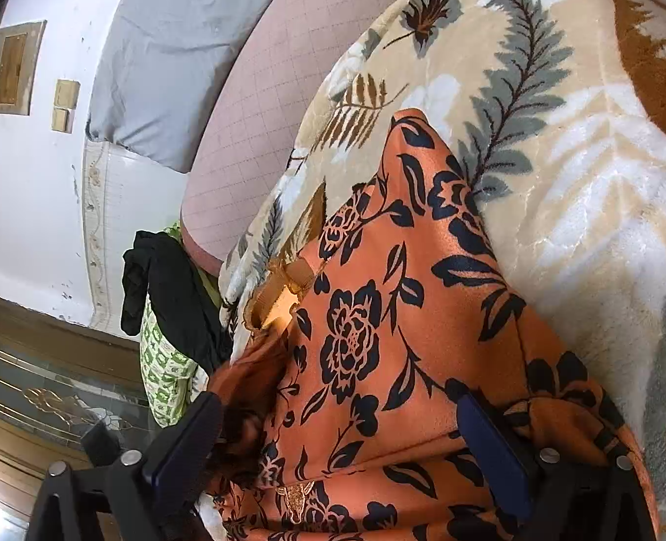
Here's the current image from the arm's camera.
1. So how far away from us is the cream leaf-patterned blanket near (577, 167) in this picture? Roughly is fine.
9 cm
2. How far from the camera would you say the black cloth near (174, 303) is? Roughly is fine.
58 cm
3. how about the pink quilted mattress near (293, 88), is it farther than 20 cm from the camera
yes
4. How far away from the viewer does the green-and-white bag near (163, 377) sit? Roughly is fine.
62 cm
